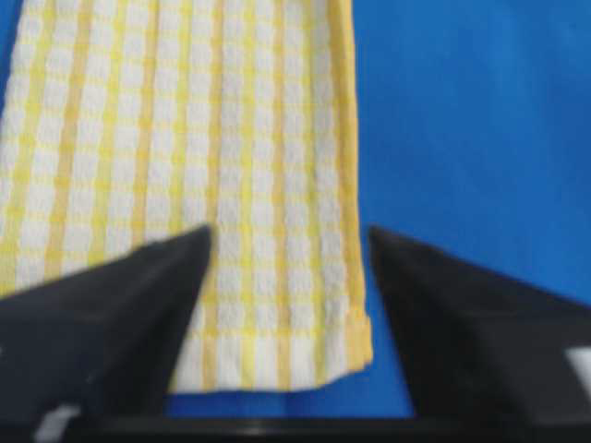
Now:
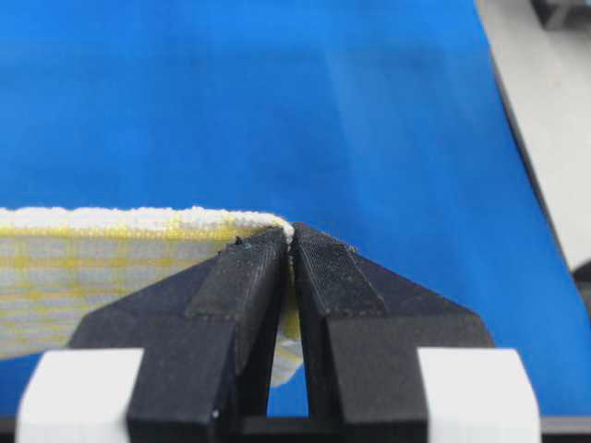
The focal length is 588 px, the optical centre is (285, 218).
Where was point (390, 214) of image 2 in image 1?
out of view
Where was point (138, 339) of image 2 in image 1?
on the gripper
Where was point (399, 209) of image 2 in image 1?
out of view
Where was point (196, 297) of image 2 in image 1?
on the gripper
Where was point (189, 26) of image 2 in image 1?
out of view
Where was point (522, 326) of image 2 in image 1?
out of view
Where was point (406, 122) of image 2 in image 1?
out of view
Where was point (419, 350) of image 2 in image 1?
on the gripper
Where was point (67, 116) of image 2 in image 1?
out of view
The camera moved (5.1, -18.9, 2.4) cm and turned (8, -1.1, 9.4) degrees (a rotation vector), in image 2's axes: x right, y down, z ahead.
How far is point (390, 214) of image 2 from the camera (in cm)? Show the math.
In image 1: out of view, so can't triangulate
Depth by eye ≈ 34.7 cm
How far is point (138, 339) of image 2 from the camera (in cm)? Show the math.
In image 1: it moves with the camera, so can't triangulate
Depth by eye ≈ 8.2 cm
